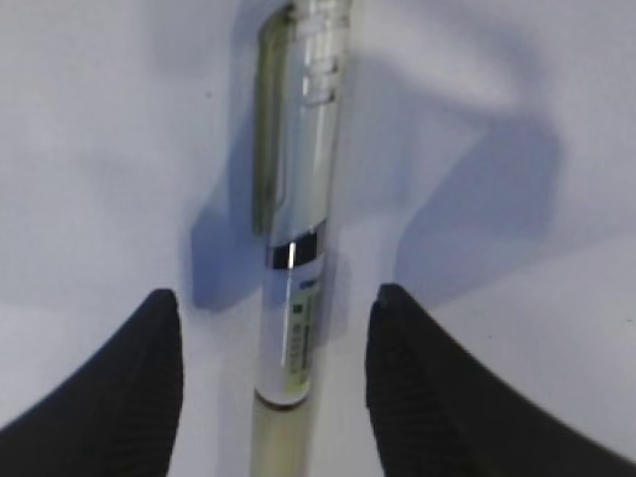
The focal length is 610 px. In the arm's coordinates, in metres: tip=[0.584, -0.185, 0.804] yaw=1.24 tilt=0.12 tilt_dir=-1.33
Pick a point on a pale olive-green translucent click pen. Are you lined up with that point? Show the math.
Pale olive-green translucent click pen: pixel (298, 214)
Going straight down, the gripper lands at: (270, 304)
Error right in the image ≈ 0.005 m
Error up in the image ≈ 0.020 m
Image right, in the arm's axes = (cos(yaw), sin(yaw)) = (cos(1.24), sin(1.24)) = (0.325, 0.946)
Image up, in the arm's axes = (-sin(yaw), cos(yaw)) = (-0.946, 0.325)
Move = error right * image right + error up * image up = 0.005 * (0.325, 0.946) + 0.020 * (-0.946, 0.325) = (-0.017, 0.011) m
Target = tip + move = (0.584, -0.185) + (-0.017, 0.011) = (0.567, -0.174) m
Distance to move = sqrt((-0.017)^2 + 0.011^2) = 0.02025 m
Lined up (within 0.02 m)? 0.02025 >= 0.02, so no
